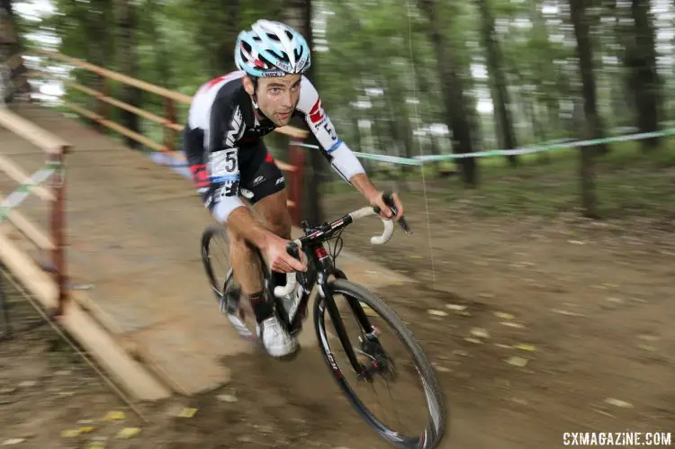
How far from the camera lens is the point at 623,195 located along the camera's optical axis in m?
9.48

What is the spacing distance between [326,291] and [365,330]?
1.02ft

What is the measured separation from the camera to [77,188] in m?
7.15

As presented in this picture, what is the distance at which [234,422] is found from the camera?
135 inches

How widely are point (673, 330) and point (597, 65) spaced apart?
735 cm

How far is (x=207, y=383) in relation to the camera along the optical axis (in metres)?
3.76

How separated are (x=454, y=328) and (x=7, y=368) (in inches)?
138

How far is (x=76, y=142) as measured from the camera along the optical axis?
9.16 m

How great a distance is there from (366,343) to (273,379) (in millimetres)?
983

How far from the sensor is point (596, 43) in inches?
429

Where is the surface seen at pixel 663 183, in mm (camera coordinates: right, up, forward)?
(5858, 743, 10117)

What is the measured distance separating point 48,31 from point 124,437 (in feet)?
46.2

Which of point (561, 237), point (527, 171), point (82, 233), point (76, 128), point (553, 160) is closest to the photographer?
point (82, 233)

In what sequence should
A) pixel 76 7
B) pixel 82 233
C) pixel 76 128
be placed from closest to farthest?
pixel 82 233, pixel 76 128, pixel 76 7

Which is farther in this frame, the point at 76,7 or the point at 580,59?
the point at 76,7

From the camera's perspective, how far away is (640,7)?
11.0 metres

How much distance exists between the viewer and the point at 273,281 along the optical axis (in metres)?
3.64

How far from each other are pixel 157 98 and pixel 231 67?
7.33 meters

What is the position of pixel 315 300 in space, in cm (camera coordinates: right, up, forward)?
(-13, -45, 333)

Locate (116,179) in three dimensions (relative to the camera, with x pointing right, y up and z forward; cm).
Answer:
(-302, 61, 769)

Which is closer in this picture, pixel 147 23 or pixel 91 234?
pixel 91 234

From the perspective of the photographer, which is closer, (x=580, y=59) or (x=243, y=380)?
(x=243, y=380)

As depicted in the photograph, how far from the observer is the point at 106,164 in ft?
27.3
